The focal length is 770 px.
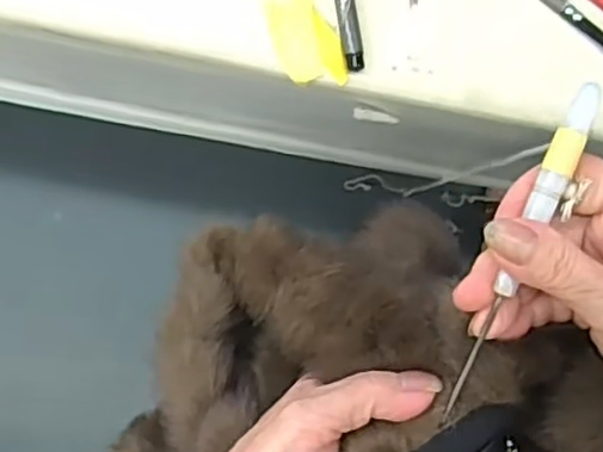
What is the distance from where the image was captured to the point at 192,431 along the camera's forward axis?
0.369 meters

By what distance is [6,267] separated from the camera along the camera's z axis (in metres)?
1.310

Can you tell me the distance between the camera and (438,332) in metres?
0.308

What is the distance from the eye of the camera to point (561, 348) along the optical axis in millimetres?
314

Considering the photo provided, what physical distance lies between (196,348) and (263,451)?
0.375 feet

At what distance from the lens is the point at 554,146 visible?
0.278 metres

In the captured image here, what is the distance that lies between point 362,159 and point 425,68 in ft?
0.613

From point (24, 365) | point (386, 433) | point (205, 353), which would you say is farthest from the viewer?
point (24, 365)

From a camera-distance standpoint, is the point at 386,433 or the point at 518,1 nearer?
the point at 386,433

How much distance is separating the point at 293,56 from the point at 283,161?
0.842 metres

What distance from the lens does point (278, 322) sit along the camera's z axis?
0.346m

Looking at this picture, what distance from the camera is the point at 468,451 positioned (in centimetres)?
28.5

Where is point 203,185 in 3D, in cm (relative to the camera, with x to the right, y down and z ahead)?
(-15.4, -6.4, 125.6)

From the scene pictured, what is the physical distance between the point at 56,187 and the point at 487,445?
3.545 ft

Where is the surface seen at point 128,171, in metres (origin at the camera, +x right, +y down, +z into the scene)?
(-0.269, -0.085, 1.249)

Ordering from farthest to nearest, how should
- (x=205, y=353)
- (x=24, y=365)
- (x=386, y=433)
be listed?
1. (x=24, y=365)
2. (x=205, y=353)
3. (x=386, y=433)

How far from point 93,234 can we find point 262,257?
959 mm

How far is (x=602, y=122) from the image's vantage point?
1.351 ft

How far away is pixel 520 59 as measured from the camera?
40.3 centimetres

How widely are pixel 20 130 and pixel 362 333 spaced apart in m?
1.033

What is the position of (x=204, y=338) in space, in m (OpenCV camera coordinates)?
(-0.048, 0.057, 0.392)

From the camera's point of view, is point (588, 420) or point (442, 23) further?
point (442, 23)

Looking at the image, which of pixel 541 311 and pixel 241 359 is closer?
pixel 541 311
